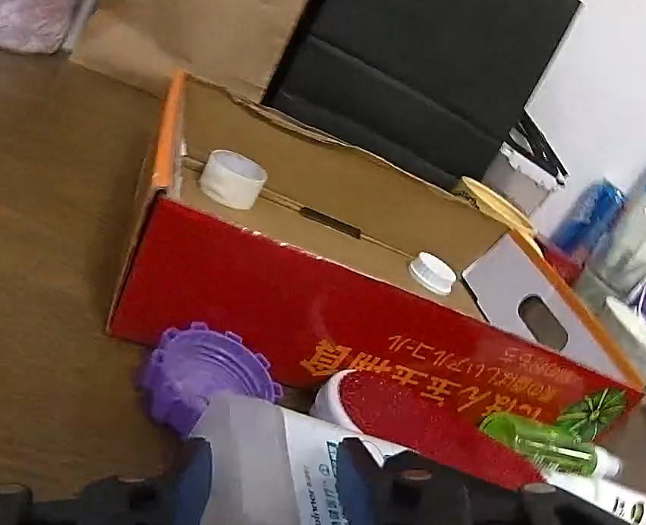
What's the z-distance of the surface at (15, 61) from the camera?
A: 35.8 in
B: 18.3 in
B

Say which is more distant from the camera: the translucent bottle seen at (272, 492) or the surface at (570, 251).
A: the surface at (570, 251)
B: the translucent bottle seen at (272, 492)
A

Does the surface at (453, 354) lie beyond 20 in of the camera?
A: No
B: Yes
A

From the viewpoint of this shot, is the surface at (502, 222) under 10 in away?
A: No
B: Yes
A

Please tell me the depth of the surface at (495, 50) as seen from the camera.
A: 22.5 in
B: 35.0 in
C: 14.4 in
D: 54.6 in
A

